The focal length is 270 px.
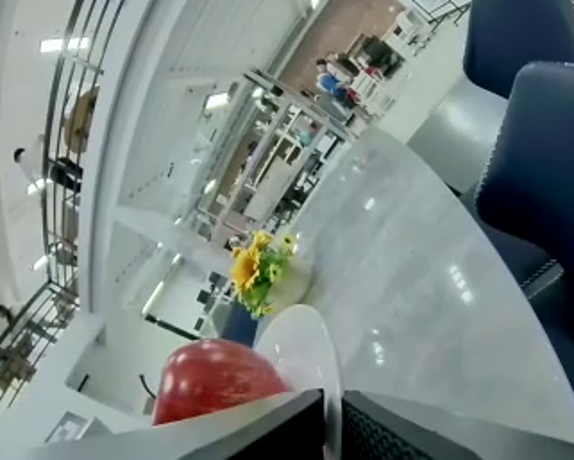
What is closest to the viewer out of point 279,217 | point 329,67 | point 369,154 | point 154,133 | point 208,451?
point 208,451

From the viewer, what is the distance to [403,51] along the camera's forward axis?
471.6cm

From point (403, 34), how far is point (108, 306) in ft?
24.590

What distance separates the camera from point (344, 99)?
4.573 meters

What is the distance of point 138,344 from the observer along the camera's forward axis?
481.3cm

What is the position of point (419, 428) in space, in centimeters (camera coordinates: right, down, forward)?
(3.8, 5.9, 6.2)

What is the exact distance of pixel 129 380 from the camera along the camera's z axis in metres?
4.228

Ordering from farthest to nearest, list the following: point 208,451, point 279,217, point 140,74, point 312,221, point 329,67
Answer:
point 329,67 → point 279,217 → point 140,74 → point 312,221 → point 208,451

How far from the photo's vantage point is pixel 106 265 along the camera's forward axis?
11.749 ft

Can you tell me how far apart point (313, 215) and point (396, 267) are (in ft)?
1.940

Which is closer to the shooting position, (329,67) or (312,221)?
(312,221)

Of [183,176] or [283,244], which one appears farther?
[183,176]

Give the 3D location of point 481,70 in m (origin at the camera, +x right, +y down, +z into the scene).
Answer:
(0.428, -0.384, 0.487)

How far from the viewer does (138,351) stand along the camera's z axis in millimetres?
4709

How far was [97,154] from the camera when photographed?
8.811 feet

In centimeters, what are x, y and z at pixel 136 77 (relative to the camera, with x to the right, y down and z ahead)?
(-144.2, -144.1, 234.1)

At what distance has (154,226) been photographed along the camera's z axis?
3224mm

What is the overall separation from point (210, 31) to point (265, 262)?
3.401m

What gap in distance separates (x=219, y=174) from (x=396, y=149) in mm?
2914

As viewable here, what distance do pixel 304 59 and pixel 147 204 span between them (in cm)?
436.0

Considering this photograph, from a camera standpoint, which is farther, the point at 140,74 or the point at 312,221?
the point at 140,74

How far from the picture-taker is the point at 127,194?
327.0 centimetres

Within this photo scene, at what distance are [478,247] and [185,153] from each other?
2.932 metres
